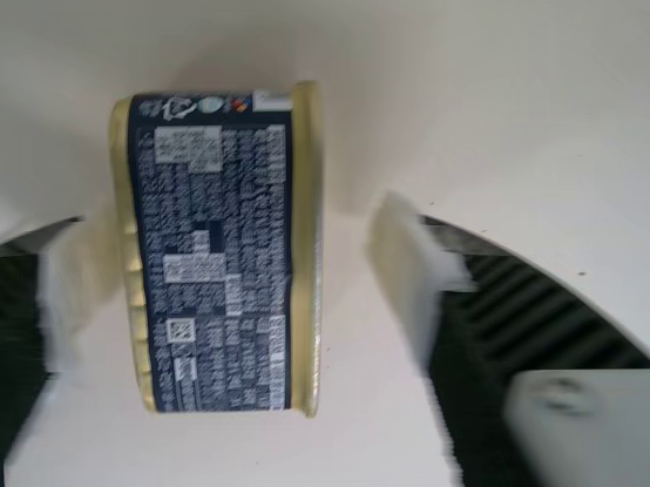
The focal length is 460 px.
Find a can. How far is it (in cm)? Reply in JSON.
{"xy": [218, 170], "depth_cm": 10.7}
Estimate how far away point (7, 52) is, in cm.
13.9
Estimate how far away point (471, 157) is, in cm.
16.2
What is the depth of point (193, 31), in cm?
14.2
